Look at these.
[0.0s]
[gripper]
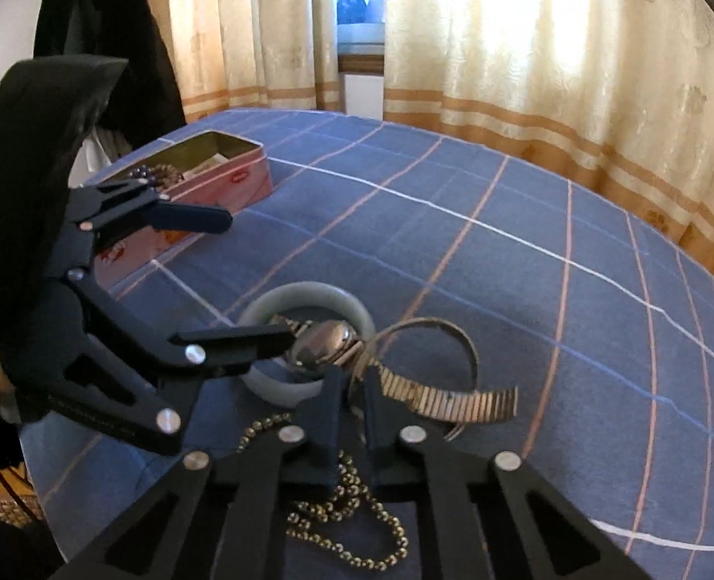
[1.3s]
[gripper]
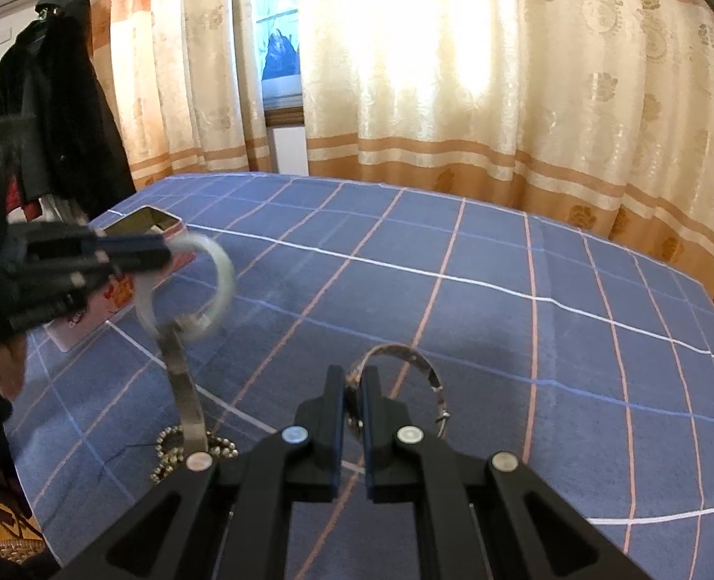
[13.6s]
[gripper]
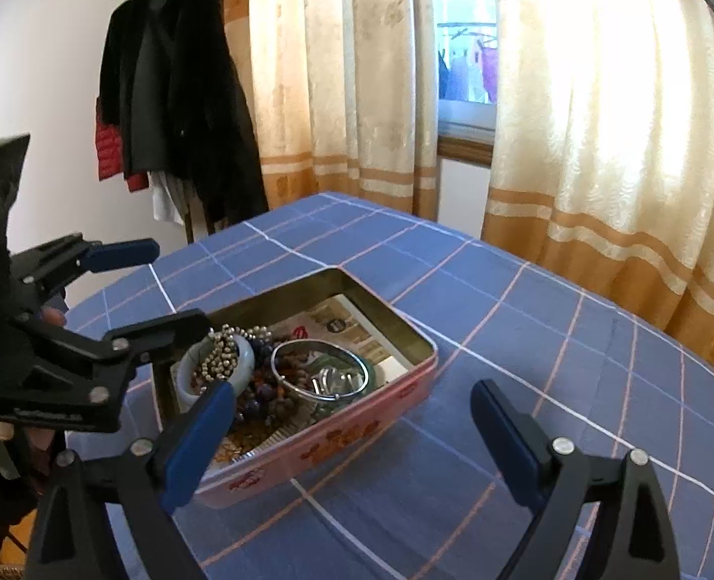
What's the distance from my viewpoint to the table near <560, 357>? 251 mm.
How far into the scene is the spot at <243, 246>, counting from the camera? 450 mm.
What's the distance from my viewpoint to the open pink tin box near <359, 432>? 195 mm.
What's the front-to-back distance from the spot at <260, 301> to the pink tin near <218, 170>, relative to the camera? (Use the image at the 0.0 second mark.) 56 mm.
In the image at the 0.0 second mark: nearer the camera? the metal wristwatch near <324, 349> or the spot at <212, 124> The metal wristwatch near <324, 349>.
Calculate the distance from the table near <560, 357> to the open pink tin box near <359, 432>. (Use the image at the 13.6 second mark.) 209 mm.
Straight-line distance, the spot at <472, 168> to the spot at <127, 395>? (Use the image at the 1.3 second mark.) 821 mm.
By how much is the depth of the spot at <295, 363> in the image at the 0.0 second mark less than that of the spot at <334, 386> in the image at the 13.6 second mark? 77 mm.
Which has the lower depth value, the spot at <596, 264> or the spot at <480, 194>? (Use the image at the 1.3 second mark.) The spot at <596, 264>.
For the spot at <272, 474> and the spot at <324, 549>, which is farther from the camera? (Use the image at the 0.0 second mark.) The spot at <324, 549>.
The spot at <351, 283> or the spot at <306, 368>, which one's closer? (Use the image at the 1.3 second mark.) The spot at <306, 368>.
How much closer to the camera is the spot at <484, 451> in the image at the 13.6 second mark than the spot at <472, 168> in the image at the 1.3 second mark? 531 mm.
